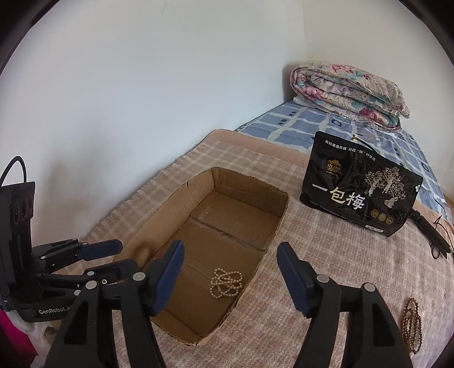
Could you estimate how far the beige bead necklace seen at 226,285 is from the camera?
0.224 meters

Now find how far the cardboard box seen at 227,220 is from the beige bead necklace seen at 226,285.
0.121 meters

